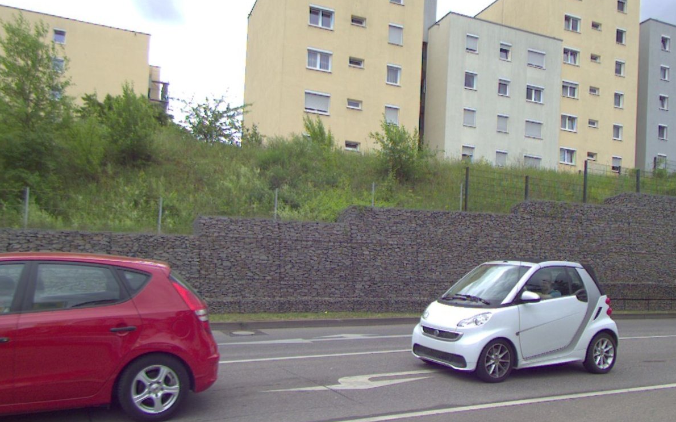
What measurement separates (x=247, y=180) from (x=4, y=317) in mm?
12860

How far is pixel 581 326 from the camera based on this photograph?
7572 millimetres

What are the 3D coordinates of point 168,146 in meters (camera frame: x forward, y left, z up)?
(18.94, 5.68, 2.05)

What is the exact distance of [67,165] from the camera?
1670 cm

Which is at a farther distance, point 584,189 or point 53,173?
point 584,189

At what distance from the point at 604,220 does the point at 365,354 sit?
13339 mm

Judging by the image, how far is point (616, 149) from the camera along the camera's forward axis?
48115mm

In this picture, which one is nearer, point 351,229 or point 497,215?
point 351,229

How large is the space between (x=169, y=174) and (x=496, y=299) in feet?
41.7

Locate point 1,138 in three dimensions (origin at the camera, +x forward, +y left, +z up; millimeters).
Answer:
(14196, 8443, 1727)

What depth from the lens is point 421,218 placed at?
15950 mm

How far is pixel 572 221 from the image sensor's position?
58.8 ft

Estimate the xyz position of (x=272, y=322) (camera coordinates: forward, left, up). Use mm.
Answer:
(11687, 1390, -2264)

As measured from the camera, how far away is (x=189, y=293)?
5398 millimetres

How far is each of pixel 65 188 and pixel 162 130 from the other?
5.90 metres

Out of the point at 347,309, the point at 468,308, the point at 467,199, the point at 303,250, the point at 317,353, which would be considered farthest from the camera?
the point at 467,199

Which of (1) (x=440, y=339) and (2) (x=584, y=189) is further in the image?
(2) (x=584, y=189)

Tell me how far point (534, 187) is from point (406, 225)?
280 inches

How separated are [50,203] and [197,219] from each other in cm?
425

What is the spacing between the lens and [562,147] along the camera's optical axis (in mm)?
46274

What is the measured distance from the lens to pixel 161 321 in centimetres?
497

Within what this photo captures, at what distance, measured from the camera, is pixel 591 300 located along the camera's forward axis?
7.73 meters

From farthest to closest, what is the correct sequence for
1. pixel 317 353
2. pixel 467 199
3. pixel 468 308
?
pixel 467 199 → pixel 317 353 → pixel 468 308
